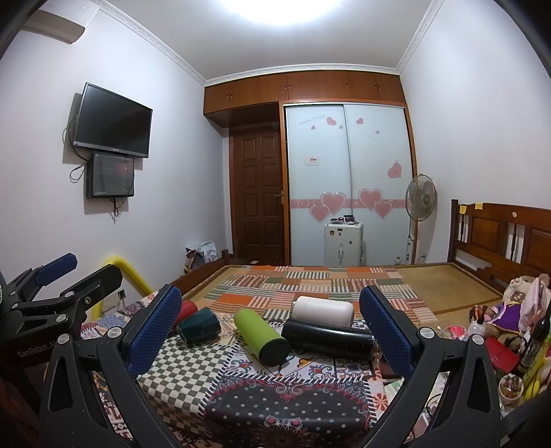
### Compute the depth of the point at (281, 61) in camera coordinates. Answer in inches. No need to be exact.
Roughly 77 in

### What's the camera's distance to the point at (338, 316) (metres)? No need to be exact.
Roughly 0.40 m

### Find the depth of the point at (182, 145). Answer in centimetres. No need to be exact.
Roughly 204 cm

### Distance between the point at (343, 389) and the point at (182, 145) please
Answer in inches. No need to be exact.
Roughly 93 in

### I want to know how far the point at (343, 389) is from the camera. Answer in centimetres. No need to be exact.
Roughly 26 cm

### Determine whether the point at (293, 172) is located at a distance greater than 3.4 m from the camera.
No

